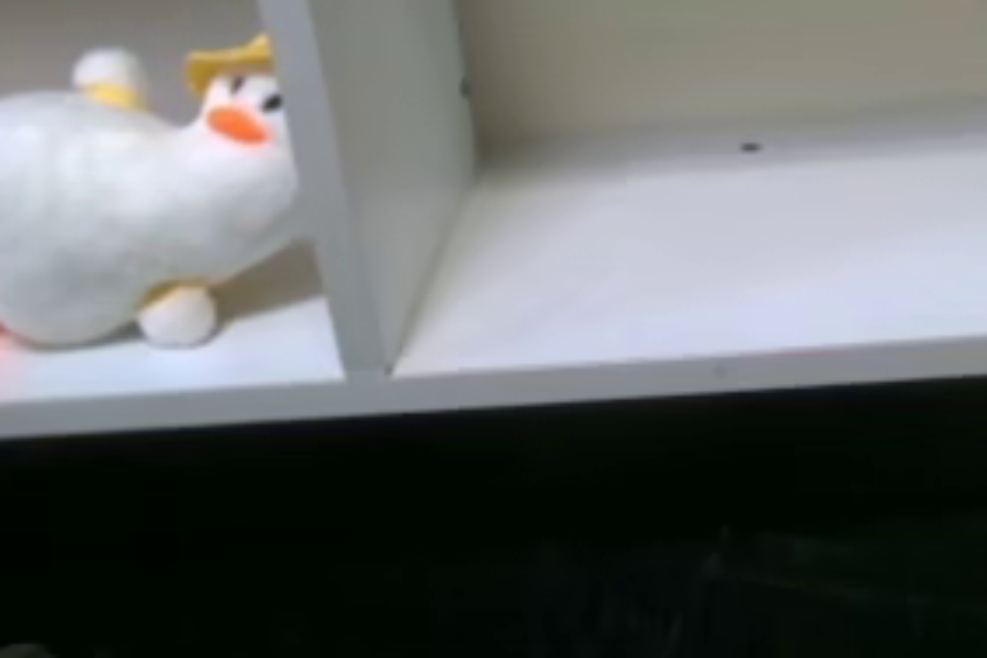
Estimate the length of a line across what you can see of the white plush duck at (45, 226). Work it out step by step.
Physical span ~ 7.6 cm
Opposite edges: (36, 94), (54, 345)
Span in pixels = sqrt((54 - 36)**2 + (345 - 94)**2) = 252 px
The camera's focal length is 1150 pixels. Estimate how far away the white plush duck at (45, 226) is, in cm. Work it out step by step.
Depth = focal length * physical span / span in pixels = 1150 * 7.6 / 252 = 34.7 cm
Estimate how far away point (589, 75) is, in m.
0.474
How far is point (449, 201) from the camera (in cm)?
41.1
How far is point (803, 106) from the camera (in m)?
0.476
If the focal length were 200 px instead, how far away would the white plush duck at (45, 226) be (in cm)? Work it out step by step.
Depth = focal length * physical span / span in pixels = 200 * 7.6 / 252 = 6.0 cm
